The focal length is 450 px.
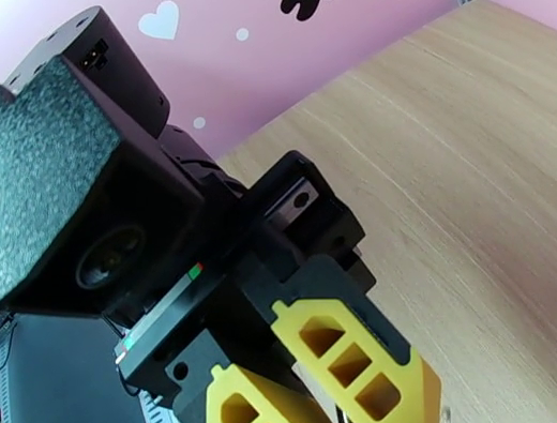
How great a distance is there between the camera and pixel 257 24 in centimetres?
73.9

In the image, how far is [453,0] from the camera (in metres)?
0.83

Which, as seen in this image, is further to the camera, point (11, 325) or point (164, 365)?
point (11, 325)

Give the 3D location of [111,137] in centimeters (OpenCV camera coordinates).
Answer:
(-2.6, -1.2, 6.5)

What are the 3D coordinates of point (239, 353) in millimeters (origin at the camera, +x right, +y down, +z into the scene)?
(-13, 43, 134)

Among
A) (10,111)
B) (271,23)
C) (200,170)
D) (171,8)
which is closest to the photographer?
(10,111)

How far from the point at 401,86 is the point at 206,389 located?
2.140ft

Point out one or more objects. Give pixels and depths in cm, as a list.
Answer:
- wooden tabletop (544, 186): 46.2 cm

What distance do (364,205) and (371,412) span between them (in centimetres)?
47.3

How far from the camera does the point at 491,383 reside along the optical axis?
14.34 inches

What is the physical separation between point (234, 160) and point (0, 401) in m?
0.64

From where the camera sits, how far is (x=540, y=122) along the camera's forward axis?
520mm

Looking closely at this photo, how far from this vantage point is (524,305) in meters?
0.39

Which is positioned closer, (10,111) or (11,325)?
(10,111)

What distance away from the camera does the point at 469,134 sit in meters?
0.56

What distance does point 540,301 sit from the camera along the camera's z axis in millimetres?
388

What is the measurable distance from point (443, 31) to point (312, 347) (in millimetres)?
778

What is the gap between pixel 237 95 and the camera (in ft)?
2.62
